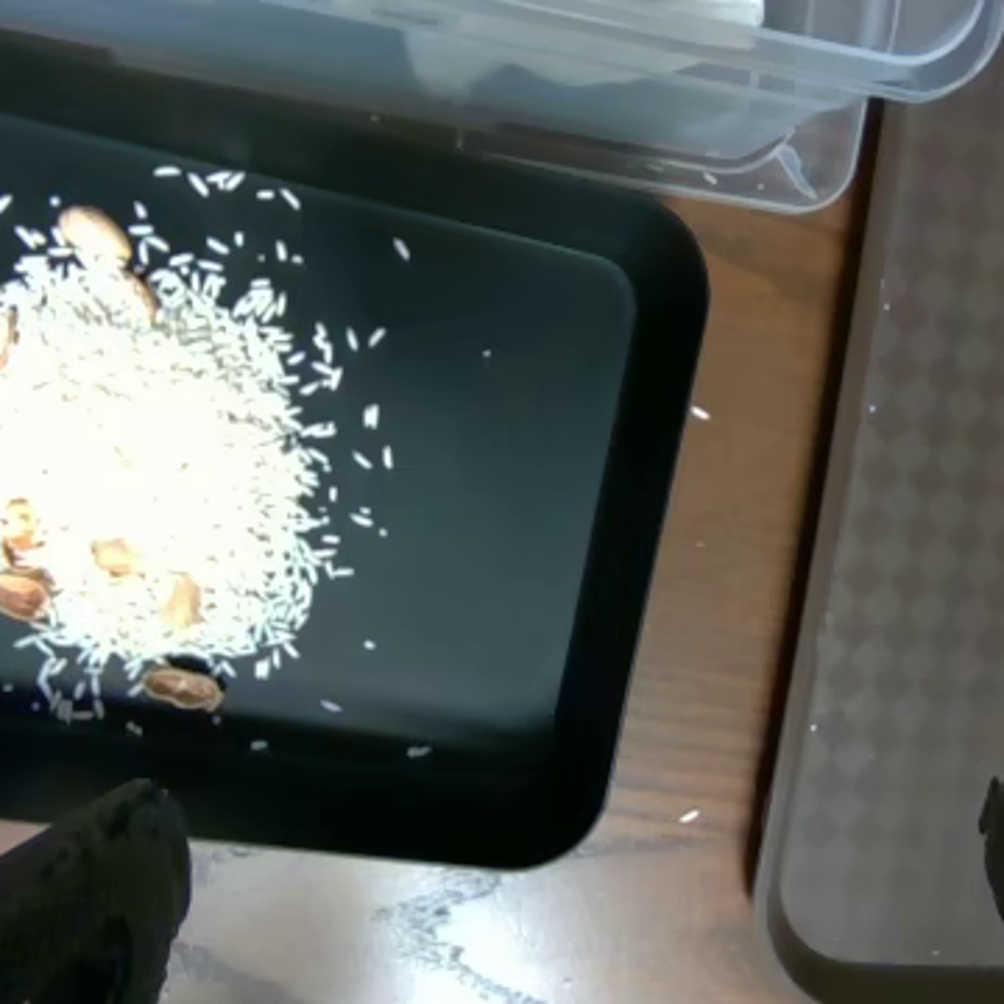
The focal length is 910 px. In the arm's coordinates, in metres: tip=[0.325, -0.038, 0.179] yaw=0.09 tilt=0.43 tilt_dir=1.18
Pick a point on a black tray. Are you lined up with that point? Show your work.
Black tray: pixel (536, 308)
Where the gripper would land: (449, 569)
Error right in the image ≈ 0.026 m
Error up in the image ≈ 0.078 m
Image right, in the arm's axes = (cos(yaw), sin(yaw)) = (cos(0.09), sin(0.09)) = (0.996, 0.090)
Image up, in the arm's axes = (-sin(yaw), cos(yaw)) = (-0.090, 0.996)
Move = error right × image right + error up × image up = 0.026 × (0.996, 0.090) + 0.078 × (-0.090, 0.996) = (0.019, 0.080) m
Target = tip + move = (0.325, -0.038) + (0.019, 0.080) = (0.344, 0.042) m
Distance to move = √(0.019² + 0.080²) = 0.082 m
Lined up (within 0.02 m)? 0.082 ≥ 0.02, so no
